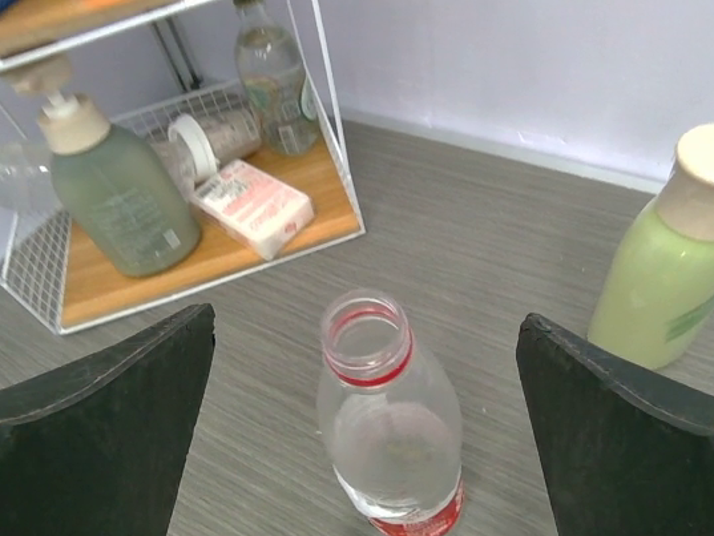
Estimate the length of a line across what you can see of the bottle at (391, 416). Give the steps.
Actual size ≈ 5.8 cm
Opposite edges: (325, 440), (455, 394)
Apparent size = √((455 - 325)² + (440 - 394)²) = 138 px
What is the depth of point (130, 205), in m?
0.428
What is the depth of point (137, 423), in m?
0.104
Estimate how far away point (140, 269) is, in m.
0.477
